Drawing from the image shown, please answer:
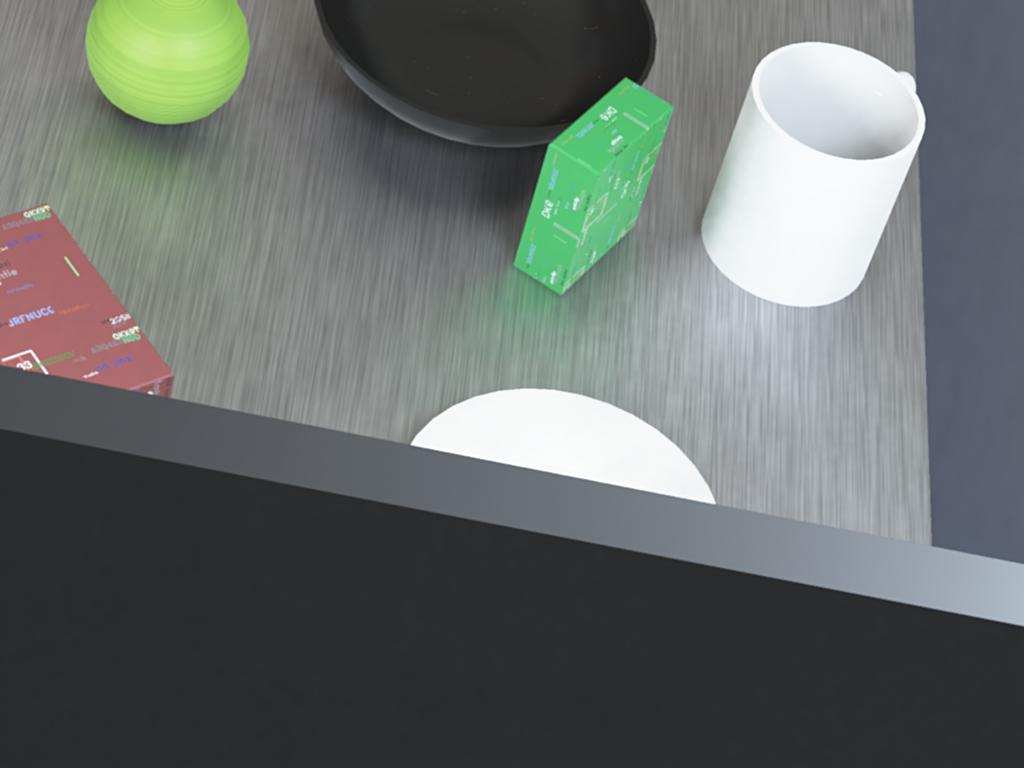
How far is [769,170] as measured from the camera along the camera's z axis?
4.692ft

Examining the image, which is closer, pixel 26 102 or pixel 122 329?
pixel 122 329

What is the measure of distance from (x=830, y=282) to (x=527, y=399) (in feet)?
0.624

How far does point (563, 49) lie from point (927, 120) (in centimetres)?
121.2

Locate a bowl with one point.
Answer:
[490,61]

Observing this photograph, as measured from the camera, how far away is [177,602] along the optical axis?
2.422 ft

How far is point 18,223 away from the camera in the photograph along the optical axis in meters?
1.302

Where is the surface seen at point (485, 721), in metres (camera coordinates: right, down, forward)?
(-0.007, 0.087, 0.764)

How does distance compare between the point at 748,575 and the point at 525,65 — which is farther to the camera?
the point at 525,65

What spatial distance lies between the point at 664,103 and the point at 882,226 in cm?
12.9

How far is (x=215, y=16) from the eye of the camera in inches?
56.43

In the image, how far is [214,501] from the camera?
2.328ft

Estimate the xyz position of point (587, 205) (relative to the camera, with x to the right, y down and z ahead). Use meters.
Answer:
(0.036, -0.085, 1.406)

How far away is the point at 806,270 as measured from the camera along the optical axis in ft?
4.798

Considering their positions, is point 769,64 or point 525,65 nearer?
point 769,64

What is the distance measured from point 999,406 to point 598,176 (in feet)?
3.133

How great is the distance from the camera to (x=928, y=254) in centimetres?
261.4

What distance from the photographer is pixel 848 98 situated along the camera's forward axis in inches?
58.53
